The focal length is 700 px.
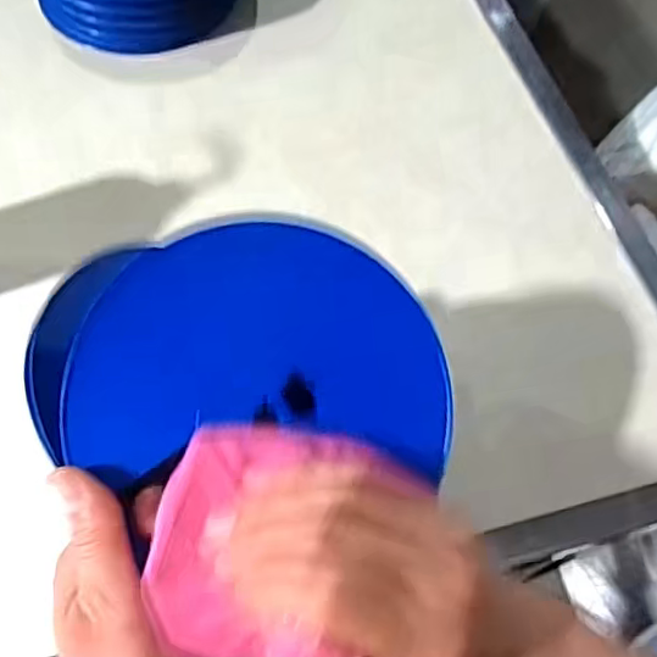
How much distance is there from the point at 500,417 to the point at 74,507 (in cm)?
30.3

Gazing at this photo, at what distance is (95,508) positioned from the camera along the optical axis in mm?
269

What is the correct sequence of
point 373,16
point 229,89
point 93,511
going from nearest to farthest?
point 93,511, point 229,89, point 373,16

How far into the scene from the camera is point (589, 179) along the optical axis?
597mm

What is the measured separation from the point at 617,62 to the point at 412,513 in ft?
4.757

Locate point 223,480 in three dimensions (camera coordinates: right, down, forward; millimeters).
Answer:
(-44, 63, 276)

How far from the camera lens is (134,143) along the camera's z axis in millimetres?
563

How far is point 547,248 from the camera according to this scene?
0.556 meters

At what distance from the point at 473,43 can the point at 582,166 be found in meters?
0.147

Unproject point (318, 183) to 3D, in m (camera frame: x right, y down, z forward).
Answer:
(-0.012, -0.104, 0.562)

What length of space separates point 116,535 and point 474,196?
15.92 inches

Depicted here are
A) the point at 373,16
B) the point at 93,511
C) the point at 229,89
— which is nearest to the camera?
the point at 93,511

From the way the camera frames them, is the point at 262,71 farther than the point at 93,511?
Yes

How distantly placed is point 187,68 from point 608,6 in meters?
1.164

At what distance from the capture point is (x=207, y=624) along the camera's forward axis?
26.3cm

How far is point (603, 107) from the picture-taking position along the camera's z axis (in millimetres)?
1279

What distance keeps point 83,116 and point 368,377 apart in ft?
1.239

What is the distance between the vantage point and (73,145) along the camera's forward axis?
21.83 inches

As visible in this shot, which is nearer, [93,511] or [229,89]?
[93,511]

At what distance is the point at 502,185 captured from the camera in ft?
1.920

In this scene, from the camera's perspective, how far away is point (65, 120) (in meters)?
0.570

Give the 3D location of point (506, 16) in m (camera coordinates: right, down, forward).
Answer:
(0.147, -0.259, 0.686)
